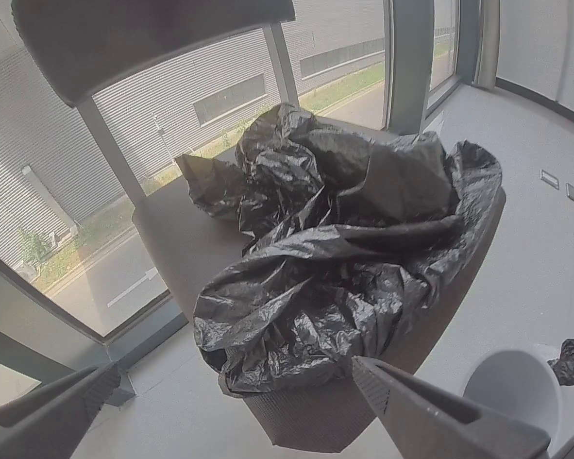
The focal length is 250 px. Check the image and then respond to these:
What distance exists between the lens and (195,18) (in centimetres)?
26.4

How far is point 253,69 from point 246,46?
1.74 inches

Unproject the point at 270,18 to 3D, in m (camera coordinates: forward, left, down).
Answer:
(0.346, 0.008, -0.348)

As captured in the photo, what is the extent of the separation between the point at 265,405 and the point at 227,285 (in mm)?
88

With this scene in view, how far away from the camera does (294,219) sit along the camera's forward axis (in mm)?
215

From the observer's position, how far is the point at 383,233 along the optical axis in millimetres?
173

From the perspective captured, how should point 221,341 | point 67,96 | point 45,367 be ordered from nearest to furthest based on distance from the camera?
1. point 221,341
2. point 67,96
3. point 45,367

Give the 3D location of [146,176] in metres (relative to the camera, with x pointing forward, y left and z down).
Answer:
(0.361, 0.223, -0.090)

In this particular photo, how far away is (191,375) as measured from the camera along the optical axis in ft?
1.76

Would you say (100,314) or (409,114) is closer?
(100,314)

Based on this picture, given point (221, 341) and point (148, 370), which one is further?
point (148, 370)

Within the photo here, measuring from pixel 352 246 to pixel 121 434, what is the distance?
70.1 cm

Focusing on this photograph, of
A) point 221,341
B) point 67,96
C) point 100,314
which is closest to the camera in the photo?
point 221,341

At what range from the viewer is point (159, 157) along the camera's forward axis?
1.203 feet

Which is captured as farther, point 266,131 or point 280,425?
point 266,131

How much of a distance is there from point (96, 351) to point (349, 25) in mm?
1214

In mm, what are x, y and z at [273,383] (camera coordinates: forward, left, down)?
(128, 5, 87)

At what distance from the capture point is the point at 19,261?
0.29 metres

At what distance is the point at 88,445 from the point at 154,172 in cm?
70.8

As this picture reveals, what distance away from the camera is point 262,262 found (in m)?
0.16

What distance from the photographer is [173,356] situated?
0.57 m

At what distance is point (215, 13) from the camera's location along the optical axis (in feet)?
0.92

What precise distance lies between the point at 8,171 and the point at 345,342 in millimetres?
493
